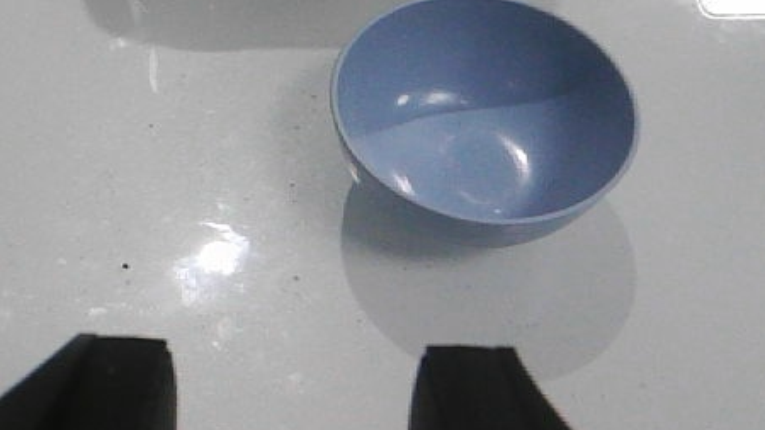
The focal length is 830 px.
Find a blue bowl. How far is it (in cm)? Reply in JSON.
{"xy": [476, 107], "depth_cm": 42.5}
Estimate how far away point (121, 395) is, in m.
0.10
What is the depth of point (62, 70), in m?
0.44
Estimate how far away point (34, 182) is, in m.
0.40
